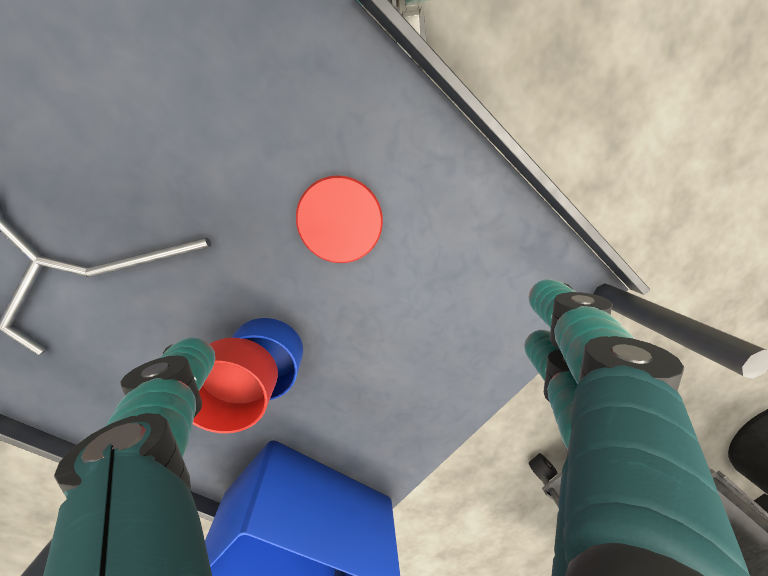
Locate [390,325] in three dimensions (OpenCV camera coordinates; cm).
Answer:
(0.9, 5.5, 44.0)

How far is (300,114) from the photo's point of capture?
34.0 cm

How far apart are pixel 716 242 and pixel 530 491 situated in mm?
1623

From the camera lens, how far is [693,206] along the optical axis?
1.29 m

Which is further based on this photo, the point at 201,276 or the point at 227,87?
the point at 201,276

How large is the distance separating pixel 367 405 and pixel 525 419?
4.821 ft

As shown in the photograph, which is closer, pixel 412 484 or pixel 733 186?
pixel 412 484

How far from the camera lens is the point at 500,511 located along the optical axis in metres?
1.85

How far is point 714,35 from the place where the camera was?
107.8 cm

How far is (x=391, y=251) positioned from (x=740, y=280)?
198.7 cm

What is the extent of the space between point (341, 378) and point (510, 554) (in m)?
2.43

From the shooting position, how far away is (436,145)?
364 millimetres

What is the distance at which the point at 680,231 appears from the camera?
132.5 centimetres

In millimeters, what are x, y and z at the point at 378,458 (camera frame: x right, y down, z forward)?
(-10, 297, 526)

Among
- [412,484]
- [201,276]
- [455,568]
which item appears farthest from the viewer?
[455,568]

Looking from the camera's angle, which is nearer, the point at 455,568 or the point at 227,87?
the point at 227,87

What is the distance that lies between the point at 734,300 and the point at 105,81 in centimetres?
233.6

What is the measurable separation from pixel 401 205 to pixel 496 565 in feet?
8.80

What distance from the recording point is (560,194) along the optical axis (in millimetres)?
372

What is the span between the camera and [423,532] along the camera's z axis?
185.3cm

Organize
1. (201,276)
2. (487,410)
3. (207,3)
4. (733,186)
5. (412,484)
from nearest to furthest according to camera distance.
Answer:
(207,3), (201,276), (487,410), (412,484), (733,186)

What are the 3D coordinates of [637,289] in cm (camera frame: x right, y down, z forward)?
(36.3, 0.2, 43.2)

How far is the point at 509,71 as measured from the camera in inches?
41.62
